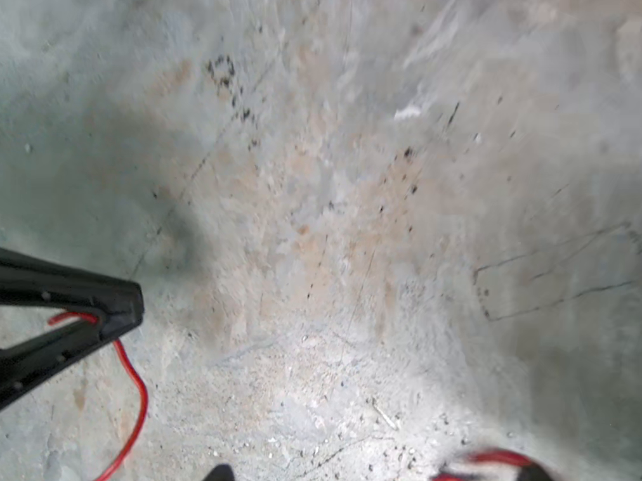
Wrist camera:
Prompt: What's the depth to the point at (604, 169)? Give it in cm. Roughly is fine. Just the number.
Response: 14

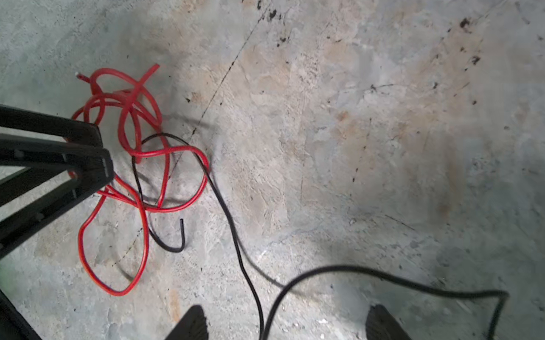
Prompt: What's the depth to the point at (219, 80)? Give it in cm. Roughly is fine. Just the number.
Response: 17

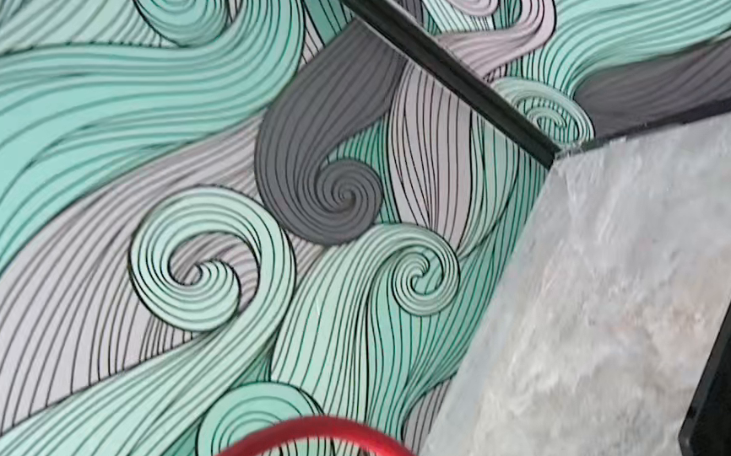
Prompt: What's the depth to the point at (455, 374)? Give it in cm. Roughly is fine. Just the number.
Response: 77

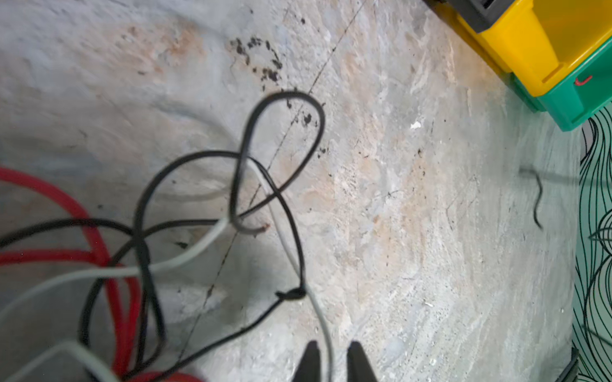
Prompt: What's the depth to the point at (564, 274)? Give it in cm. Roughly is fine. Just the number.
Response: 42

